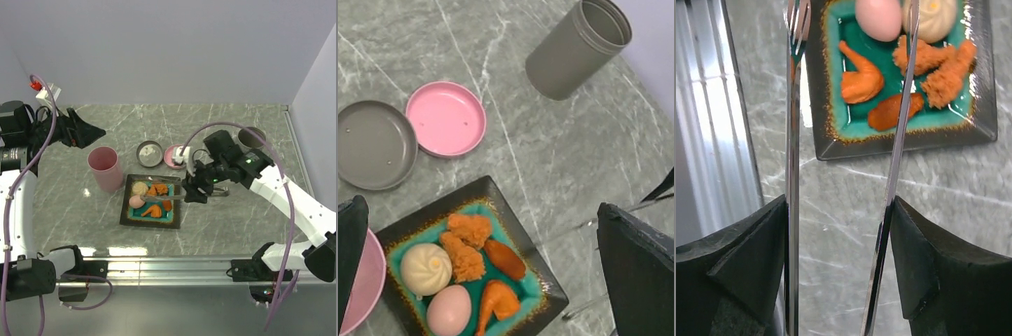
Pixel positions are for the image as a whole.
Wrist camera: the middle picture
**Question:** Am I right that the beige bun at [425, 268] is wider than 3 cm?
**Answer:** Yes

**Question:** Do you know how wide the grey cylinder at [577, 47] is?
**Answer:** About 9.8 cm

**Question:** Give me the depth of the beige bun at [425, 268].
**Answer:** About 44.0 cm

